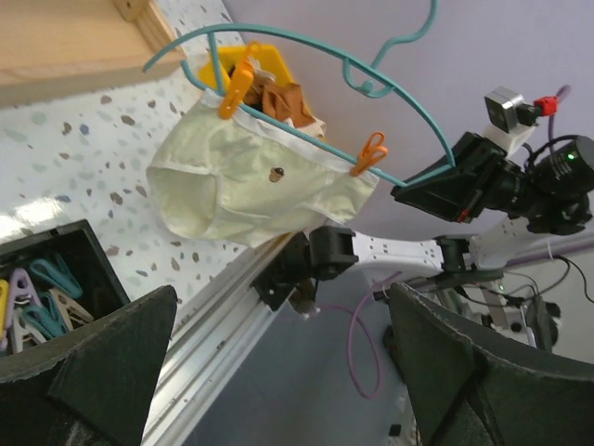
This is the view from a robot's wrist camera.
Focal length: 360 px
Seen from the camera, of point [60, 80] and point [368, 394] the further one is point [368, 394].
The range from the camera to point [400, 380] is 93.8 cm.
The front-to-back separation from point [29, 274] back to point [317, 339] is 35.8 cm.
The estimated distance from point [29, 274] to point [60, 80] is 22.9 cm.
